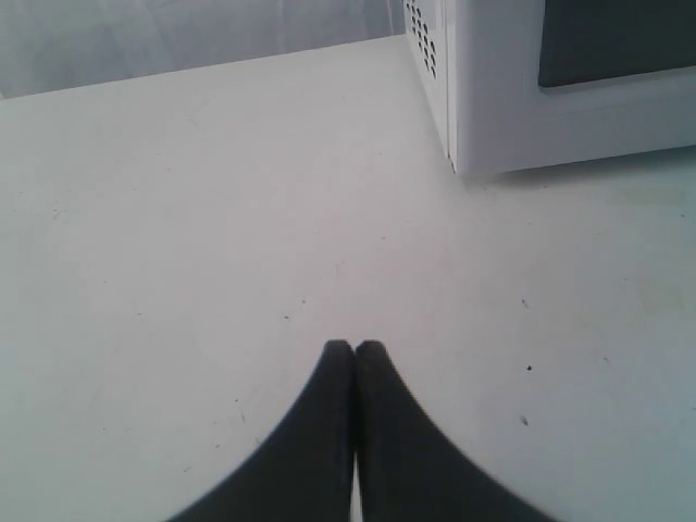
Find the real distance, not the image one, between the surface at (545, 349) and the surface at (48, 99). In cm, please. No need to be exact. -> 70
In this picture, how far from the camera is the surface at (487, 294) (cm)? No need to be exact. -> 35
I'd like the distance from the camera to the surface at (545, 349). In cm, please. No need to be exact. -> 31
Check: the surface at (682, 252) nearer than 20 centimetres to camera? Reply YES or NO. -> NO
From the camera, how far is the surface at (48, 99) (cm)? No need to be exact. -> 72
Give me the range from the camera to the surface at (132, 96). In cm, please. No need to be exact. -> 69
